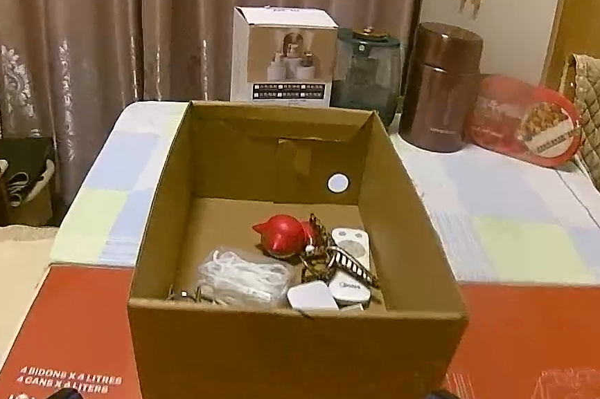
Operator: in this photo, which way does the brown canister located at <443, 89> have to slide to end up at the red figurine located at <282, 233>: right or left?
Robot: left
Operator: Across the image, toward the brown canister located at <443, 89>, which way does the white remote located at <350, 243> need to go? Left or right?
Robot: right
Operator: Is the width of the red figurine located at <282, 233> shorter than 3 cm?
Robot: no
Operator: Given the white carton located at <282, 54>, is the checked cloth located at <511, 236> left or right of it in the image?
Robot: right
